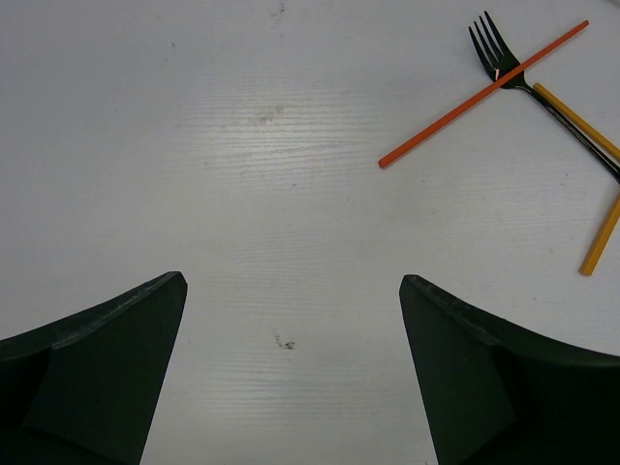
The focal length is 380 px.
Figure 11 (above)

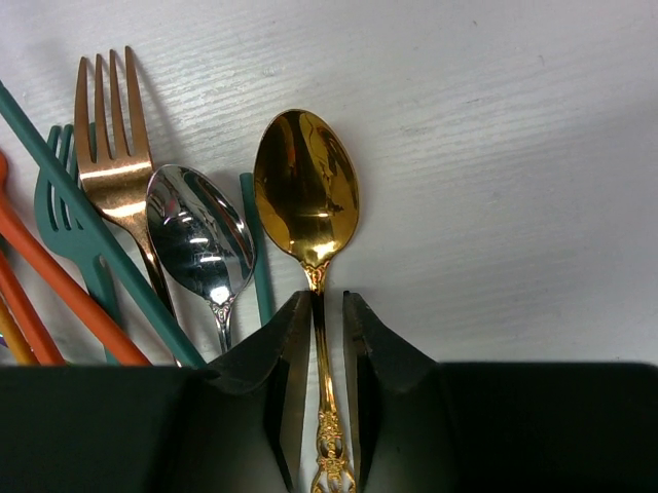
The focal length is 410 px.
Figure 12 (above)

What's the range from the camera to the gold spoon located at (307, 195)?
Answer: 12.7 centimeters.
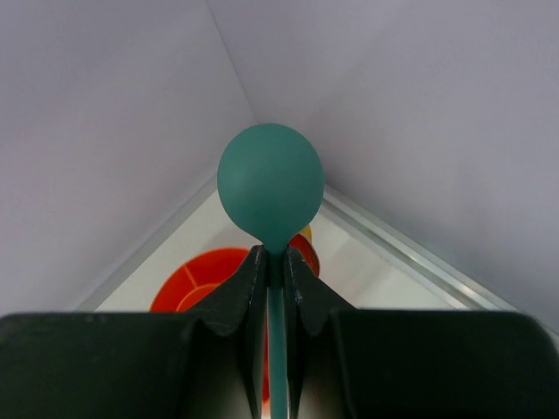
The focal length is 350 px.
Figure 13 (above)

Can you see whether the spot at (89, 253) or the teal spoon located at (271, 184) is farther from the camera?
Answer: The spot at (89, 253).
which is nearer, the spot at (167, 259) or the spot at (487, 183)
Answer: The spot at (487, 183).
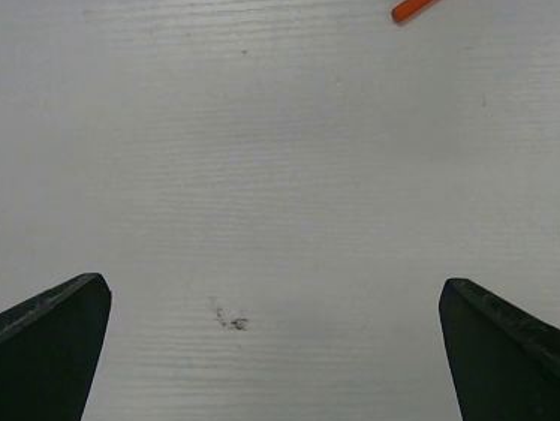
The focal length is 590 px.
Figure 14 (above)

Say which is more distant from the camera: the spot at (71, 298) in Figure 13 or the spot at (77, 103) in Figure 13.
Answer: The spot at (71, 298) in Figure 13.
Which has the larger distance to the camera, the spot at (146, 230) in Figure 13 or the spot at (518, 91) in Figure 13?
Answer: The spot at (146, 230) in Figure 13.
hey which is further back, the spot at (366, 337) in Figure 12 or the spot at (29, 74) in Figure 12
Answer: The spot at (29, 74) in Figure 12.
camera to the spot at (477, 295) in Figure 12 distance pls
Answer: 14.6 centimeters.
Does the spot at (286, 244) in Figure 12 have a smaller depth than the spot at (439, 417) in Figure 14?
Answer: Yes.
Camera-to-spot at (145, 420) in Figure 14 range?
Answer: 29.8 centimeters.
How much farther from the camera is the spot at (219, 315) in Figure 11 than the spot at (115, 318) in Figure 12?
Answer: 16.0 centimeters.
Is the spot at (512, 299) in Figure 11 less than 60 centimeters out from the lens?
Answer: Yes.
